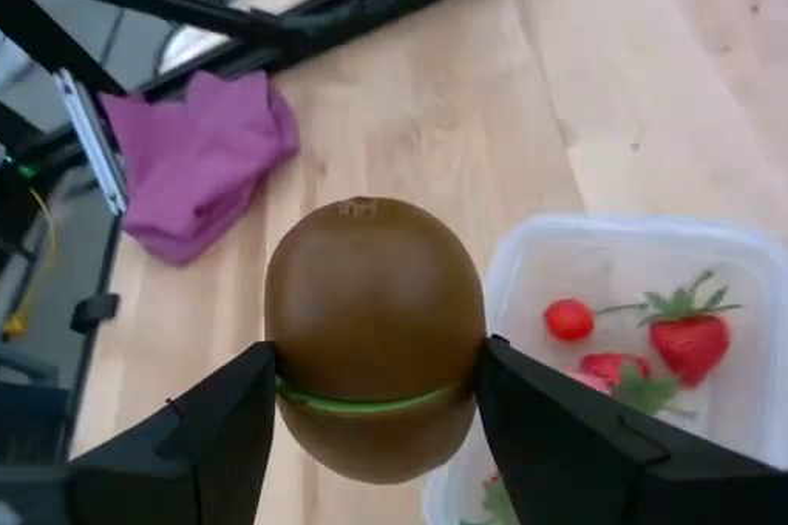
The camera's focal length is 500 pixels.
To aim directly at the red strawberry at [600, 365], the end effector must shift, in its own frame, down.
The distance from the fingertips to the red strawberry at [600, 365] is 17.5 centimetres.
